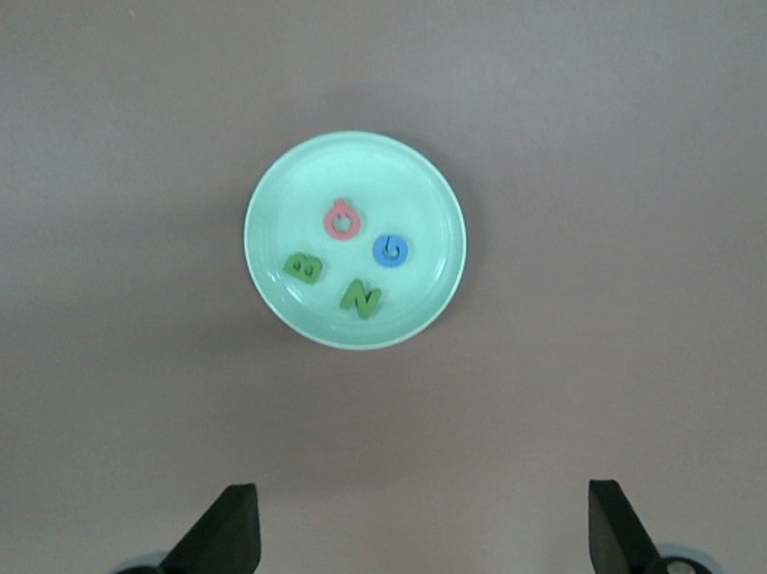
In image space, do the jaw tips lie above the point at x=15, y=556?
Yes
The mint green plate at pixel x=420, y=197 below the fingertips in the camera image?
No
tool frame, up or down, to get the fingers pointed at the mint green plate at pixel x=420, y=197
Up
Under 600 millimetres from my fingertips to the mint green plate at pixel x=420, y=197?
Yes
